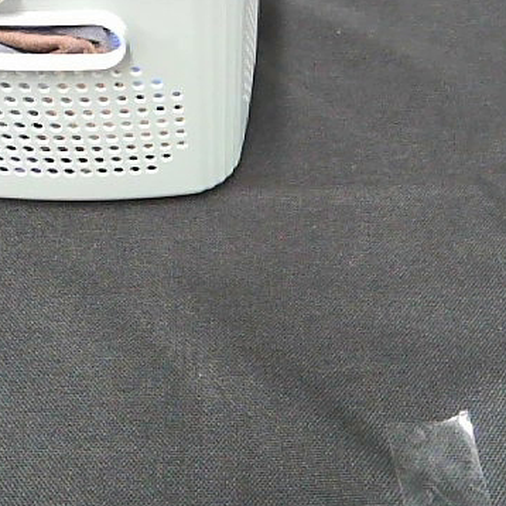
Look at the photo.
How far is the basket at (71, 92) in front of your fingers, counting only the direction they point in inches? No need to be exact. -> 11 inches
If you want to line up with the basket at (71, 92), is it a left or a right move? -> Left
